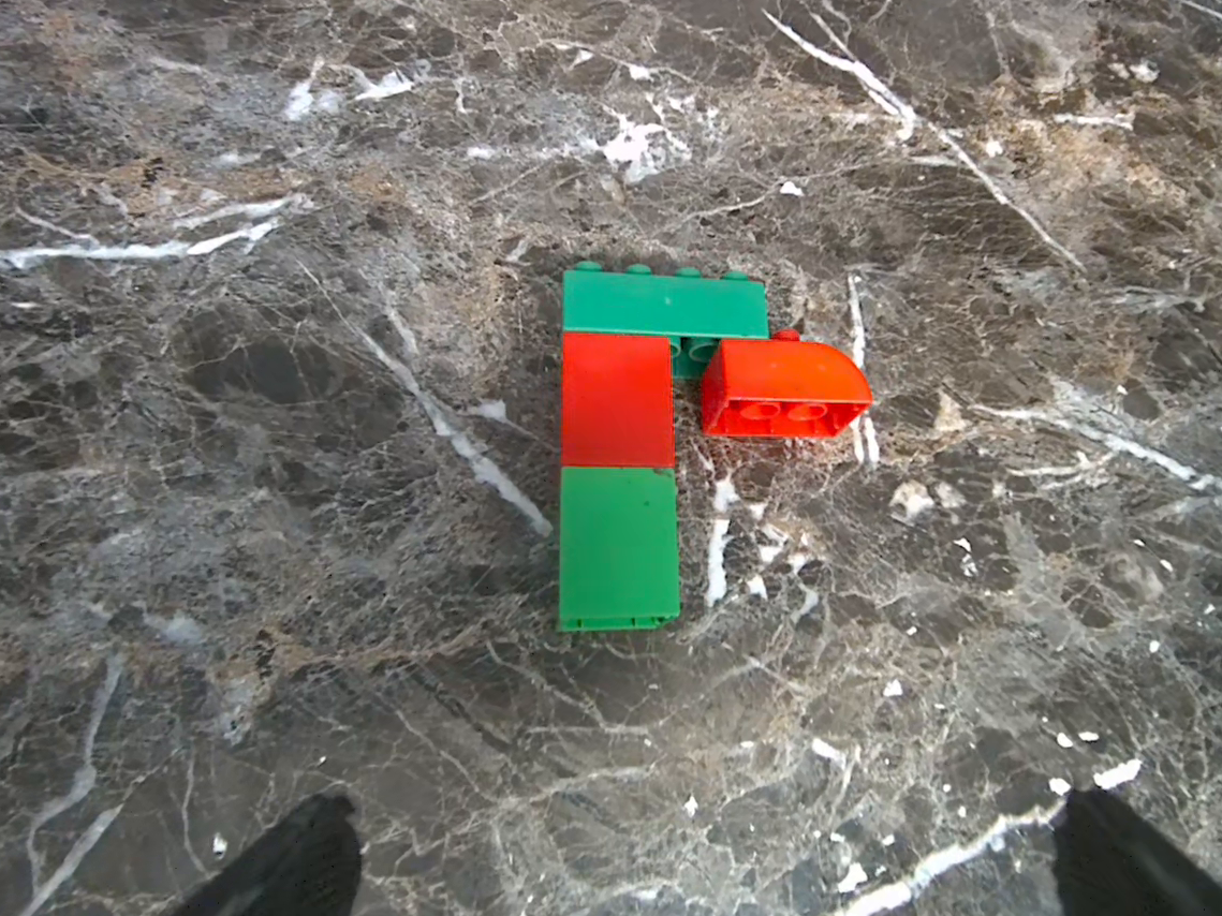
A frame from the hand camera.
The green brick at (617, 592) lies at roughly 18.8 cm from the camera.
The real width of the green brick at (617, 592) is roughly 3.1 cm.
